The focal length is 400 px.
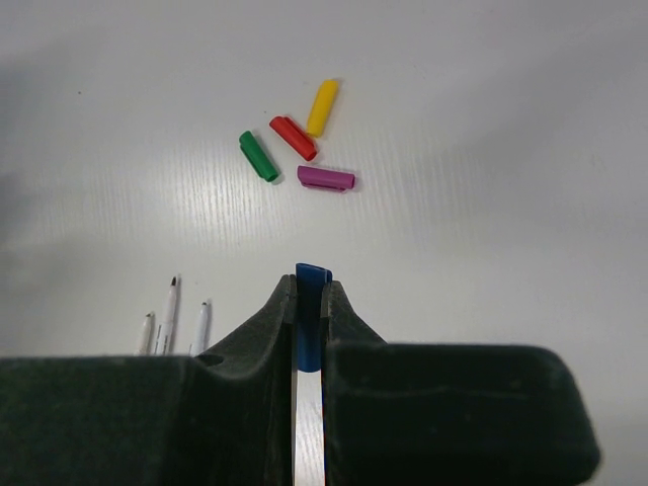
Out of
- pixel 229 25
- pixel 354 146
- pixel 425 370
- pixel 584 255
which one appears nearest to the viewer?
pixel 425 370

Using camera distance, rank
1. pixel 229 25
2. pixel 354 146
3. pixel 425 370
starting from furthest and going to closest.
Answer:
pixel 229 25
pixel 354 146
pixel 425 370

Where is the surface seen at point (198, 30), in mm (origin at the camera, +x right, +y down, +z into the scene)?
(-111, -175, 330)

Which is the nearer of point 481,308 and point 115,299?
point 481,308

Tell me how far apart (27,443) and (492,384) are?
1.58 inches

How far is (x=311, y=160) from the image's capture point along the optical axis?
0.975 ft

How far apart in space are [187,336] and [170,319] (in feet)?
0.064

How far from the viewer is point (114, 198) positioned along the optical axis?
33.7 cm

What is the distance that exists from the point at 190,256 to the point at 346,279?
0.127 metres

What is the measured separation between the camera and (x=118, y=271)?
12.98 inches

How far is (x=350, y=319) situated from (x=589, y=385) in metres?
0.220

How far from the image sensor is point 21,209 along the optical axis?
1.183 feet

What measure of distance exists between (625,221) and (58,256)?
1.431 feet

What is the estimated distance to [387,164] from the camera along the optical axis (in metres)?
0.284

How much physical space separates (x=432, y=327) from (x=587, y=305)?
9.6 cm

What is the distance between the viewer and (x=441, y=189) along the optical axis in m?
0.274

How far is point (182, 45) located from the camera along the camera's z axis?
33.3 centimetres

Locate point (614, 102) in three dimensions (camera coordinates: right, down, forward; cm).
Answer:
(18.1, -8.8, 25.3)

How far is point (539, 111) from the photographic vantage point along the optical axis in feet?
0.862

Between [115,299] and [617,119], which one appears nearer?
[617,119]

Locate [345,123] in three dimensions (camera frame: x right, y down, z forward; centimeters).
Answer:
(1.0, -8.6, 29.4)

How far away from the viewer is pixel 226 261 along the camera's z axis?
1.009 feet
